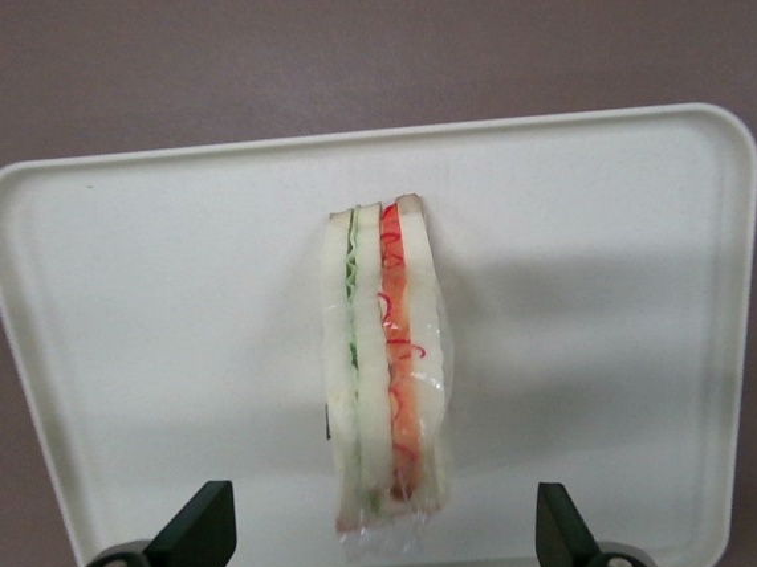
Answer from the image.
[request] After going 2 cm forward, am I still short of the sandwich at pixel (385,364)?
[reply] yes
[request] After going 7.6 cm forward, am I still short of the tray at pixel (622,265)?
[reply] yes
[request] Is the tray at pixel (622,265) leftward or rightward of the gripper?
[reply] right
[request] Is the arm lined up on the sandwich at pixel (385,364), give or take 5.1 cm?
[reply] yes
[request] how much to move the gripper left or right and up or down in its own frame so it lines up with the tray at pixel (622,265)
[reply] 11.3 cm right, 6.5 cm up
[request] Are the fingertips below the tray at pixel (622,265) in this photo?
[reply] yes
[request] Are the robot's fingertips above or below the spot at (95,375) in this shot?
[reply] below
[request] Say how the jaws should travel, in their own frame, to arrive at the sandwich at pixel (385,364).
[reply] 0.5 cm left, 2.9 cm up, 4.6 cm forward
